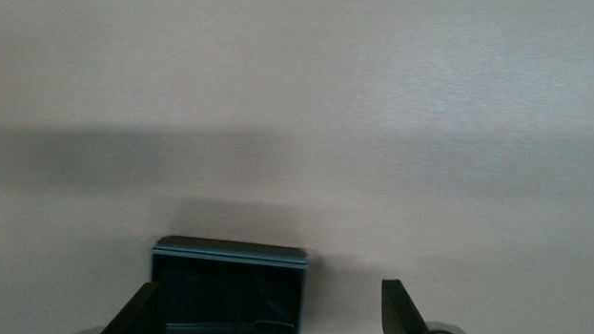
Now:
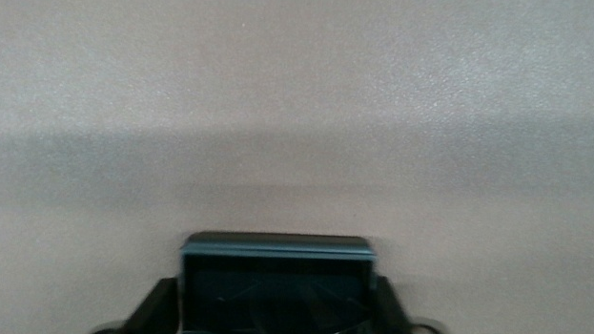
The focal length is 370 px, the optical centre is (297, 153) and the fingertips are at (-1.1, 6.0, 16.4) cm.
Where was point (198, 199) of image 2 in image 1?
[172, 201]
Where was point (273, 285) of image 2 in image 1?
[224, 281]
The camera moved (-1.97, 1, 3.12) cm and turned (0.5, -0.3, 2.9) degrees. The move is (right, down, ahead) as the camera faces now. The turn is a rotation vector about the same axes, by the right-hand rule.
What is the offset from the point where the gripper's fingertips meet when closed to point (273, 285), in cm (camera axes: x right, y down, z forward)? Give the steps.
Same point in image 1: (224, 281)
Lens distortion: small
Without the rotation = (224, 281) rotated by (-0.5, 0.3, -2.9) degrees = (232, 288)
Disparity in x = 232 - 273 = -41 px
Pixels from centre = 232 - 297 = -65 px
Depth = (focal length × move right - pixels from centre × move ahead) / disparity = (370 × (-1.97) - (-65) × 3.12) / (-41) = (-728.9 - (-202.8)) / (-41) = -526.1 / (-41) = 12.8 cm
Right of the camera = (x - centre x) × depth / focal length = (273 - 297) × 12.8 / 370 = -0.8 cm
Down from the camera = (y - centre y) × depth / focal length = (285 - 153) × 12.8 / 370 = 4.6 cm
Offset = (right, down, depth) - fingertips = (-0.8, 4.6, 12.8) - (-1.1, 6.0, 16.4) = (0.3, -1.4, -3.6) cm
Between the fingers? maybe
